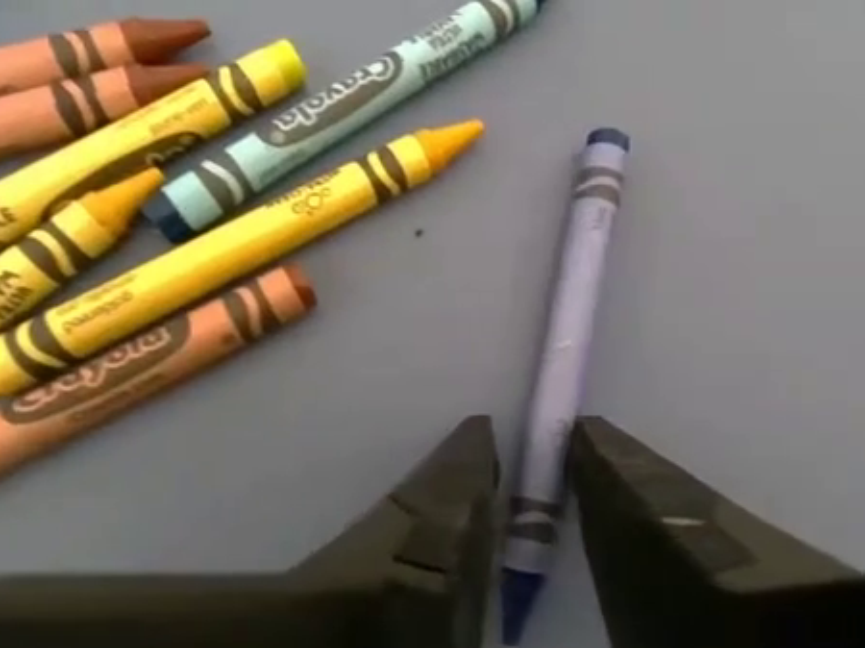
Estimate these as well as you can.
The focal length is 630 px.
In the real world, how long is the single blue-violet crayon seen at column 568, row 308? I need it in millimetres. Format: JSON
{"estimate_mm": 92}

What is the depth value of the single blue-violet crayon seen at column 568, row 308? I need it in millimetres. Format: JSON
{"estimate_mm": 109}

